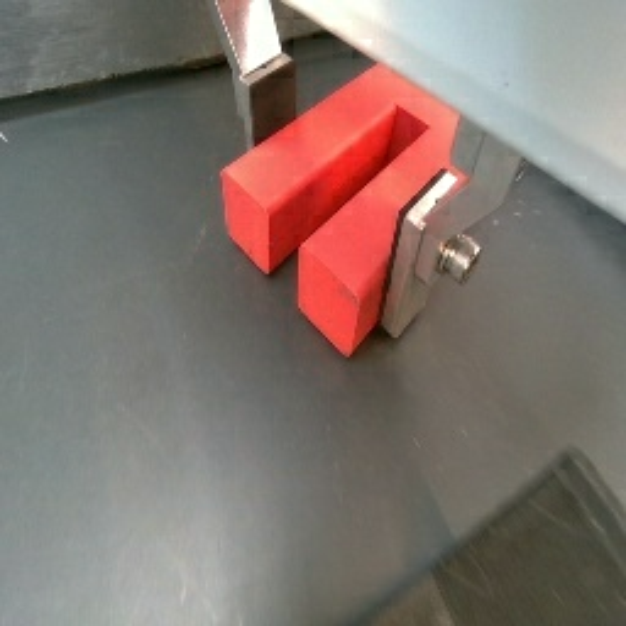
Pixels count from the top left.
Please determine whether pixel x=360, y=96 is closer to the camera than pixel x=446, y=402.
No
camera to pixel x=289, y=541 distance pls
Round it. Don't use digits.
Ten centimetres
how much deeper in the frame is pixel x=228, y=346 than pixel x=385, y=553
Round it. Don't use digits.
Three centimetres
